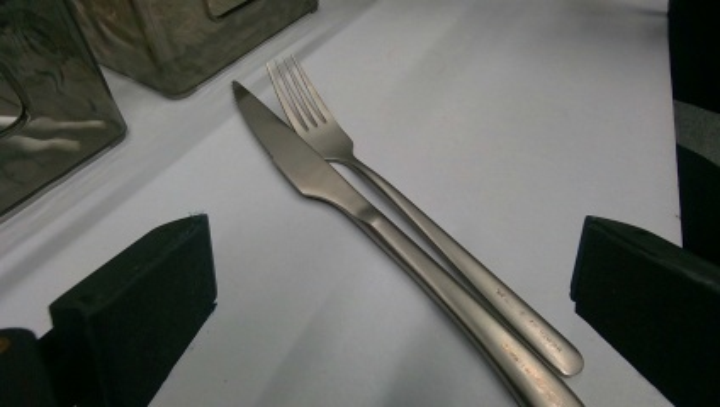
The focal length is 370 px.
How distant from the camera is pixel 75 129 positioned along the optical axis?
161 mm

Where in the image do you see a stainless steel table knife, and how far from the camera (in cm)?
(340, 185), 17.5 cm

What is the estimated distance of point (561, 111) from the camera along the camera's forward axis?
0.769 feet

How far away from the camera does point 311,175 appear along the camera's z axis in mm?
177

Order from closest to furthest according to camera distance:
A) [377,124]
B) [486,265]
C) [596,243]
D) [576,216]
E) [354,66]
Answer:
[596,243] < [486,265] < [576,216] < [377,124] < [354,66]

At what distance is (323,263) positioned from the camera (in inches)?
6.02

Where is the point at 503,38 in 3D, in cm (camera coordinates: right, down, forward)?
(11.2, -13.0, 28.7)

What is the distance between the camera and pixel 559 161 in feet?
0.671

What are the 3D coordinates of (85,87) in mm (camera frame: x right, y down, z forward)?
(-119, -50, 158)

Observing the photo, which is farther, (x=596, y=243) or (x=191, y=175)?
(x=191, y=175)

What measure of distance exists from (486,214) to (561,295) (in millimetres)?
47

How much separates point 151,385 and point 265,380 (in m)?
0.064

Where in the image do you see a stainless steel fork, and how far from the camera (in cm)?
(399, 204), 17.2 cm

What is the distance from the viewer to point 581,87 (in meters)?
0.254

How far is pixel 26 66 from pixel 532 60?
290mm

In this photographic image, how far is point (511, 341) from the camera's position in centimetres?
13.4

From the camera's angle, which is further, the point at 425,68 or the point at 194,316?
the point at 425,68

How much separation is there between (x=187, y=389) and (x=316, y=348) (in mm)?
44

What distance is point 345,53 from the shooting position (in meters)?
0.251
